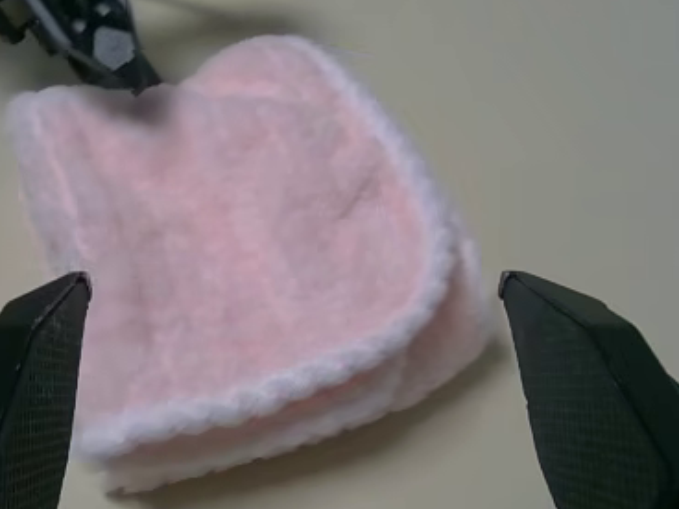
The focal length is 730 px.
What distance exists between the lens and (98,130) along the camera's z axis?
0.266 meters

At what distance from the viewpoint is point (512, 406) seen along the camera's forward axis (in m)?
0.259

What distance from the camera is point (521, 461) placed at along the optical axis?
249 millimetres

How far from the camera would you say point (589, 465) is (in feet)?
0.325

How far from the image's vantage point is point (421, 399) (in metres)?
0.254

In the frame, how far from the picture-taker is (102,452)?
0.635ft

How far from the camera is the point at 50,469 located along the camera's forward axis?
9.5 cm
